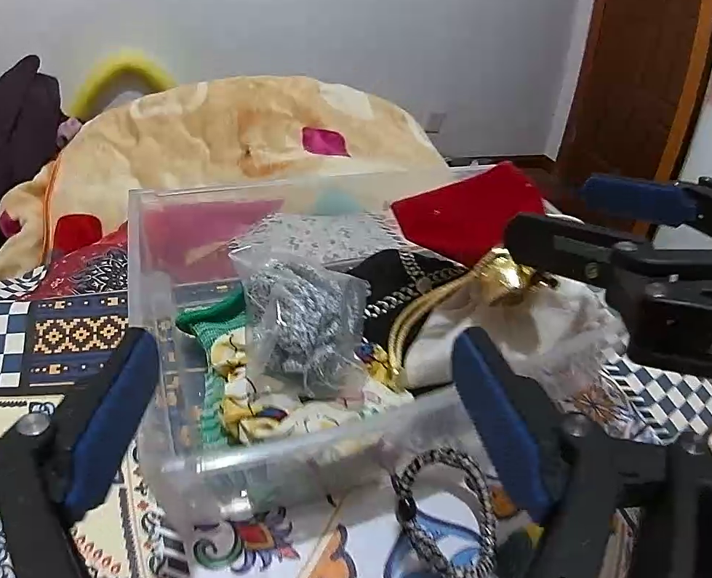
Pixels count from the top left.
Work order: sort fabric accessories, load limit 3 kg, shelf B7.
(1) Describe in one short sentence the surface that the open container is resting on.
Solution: It is resting on a colourful patterned cloth.
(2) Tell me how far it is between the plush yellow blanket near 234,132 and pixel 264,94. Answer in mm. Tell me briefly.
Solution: Pixel 264,94 lies at a distance from the plush yellow blanket near 234,132 of about 106 mm.
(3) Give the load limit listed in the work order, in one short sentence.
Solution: The load limit is 3 kg.
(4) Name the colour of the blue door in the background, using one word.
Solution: Brown
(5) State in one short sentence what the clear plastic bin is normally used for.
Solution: It is normally used for storing and organizing items.
